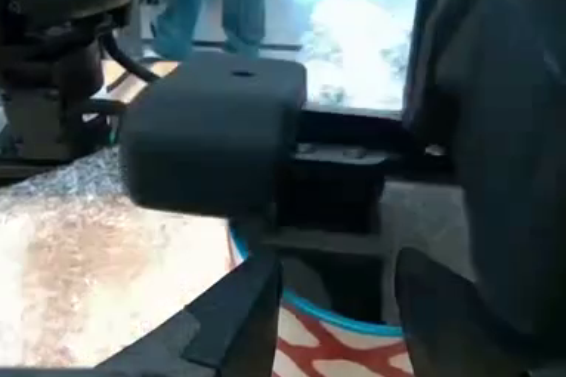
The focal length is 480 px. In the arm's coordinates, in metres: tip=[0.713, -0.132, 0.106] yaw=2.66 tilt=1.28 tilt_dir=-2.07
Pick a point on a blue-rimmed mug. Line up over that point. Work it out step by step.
Blue-rimmed mug: at (331, 361)
Where the gripper would land: below the picture
Gap right in the picture ≈ -0.001 m
Gap up in the picture ≈ -0.007 m, ignoring height (the point only appears above the landing spot because of the viewpoint)
Picture right, in the arm's axes = (cos(yaw), sin(yaw)) = (cos(2.66), sin(2.66)) = (-0.886, 0.463)
Picture up, in the arm's axes = (-sin(yaw), cos(yaw)) = (-0.463, -0.886)
Move = gap right · picture right + gap up · picture up = -0.001 · (-0.886, 0.463) + (-0.007) · (-0.463, -0.886) = (0.004, 0.006) m
New position = tip + move = (0.713, -0.132) + (0.004, 0.006) = (0.717, -0.126) m
Distance to move = √(0.004² + 0.006²) = 0.007 m
Lined up before moving (within 0.02 m)? 0.007 < 0.02, so yes
